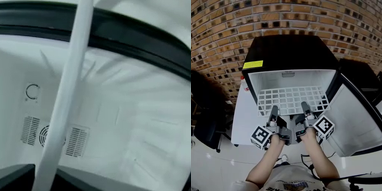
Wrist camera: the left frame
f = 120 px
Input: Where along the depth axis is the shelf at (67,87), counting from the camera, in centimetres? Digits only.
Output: 7
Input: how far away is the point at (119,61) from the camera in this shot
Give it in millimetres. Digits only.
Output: 179
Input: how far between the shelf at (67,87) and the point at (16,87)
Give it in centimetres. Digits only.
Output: 27
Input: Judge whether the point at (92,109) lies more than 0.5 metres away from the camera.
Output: no
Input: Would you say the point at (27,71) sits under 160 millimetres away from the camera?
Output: no
